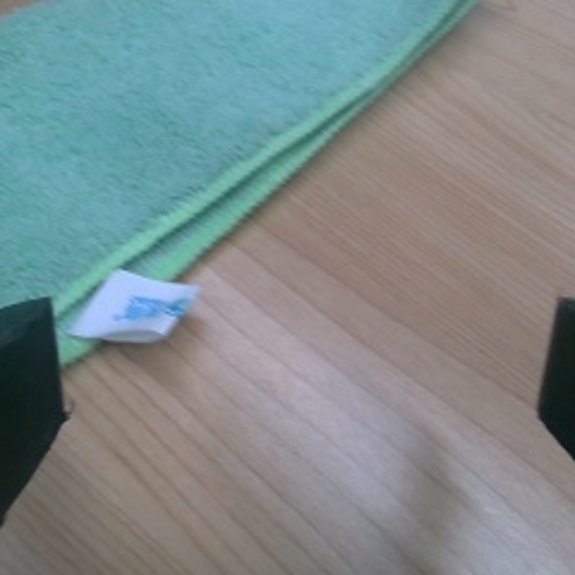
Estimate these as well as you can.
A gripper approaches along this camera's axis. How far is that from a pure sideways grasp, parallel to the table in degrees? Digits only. 61
